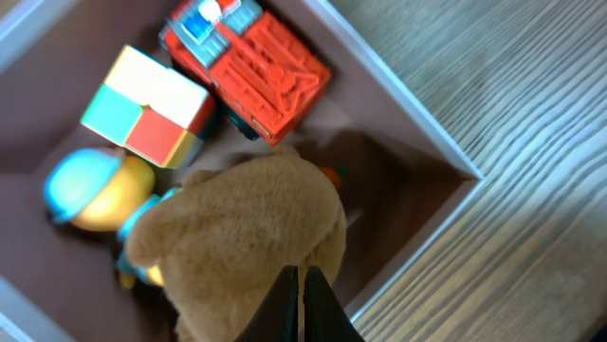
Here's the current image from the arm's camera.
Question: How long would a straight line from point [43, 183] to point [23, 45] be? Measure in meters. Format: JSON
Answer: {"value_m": 0.105}

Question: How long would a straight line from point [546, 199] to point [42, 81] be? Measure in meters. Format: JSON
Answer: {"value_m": 0.349}

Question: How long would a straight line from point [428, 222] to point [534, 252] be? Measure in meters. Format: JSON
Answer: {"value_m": 0.166}

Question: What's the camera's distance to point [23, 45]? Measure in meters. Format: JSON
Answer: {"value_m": 0.135}

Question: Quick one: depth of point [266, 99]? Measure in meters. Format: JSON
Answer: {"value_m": 0.156}

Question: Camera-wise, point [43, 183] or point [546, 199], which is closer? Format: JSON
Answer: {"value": "point [43, 183]"}

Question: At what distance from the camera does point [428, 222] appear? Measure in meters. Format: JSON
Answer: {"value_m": 0.146}

